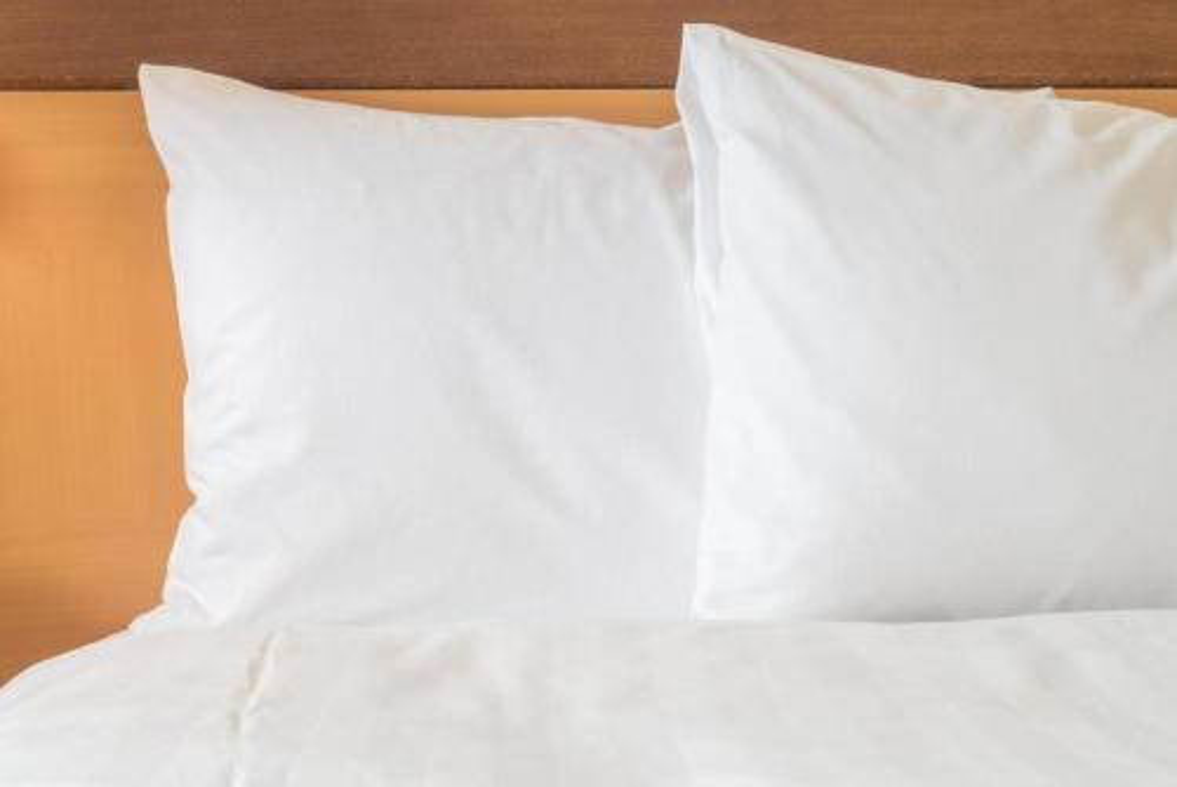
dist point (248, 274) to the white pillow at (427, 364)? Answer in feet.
0.6 feet
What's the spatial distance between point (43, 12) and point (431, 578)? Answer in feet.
2.4 feet
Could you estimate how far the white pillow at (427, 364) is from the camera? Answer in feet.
6.5 feet
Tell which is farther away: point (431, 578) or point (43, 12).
Point (43, 12)
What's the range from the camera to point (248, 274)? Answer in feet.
6.7 feet
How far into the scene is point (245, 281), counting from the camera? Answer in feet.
6.7 feet
